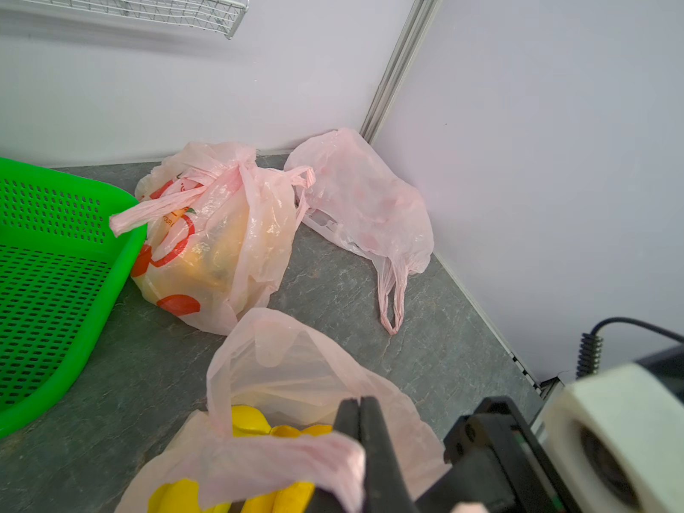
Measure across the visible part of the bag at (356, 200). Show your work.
True span ≈ 35.6 cm
Opposite edges: (309, 139), (412, 273)
Apparent span = √((412 - 309)² + (273 - 139)²) = 169 px
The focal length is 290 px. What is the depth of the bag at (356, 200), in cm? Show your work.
Depth = focal length × true span / apparent span = 290 × 35.6 / 169 = 61.1 cm
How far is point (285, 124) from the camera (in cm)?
66.5
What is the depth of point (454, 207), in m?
0.693
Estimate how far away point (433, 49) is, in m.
0.651
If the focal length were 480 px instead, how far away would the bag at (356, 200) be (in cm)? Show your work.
Depth = focal length × true span / apparent span = 480 × 35.6 / 169 = 101.1 cm
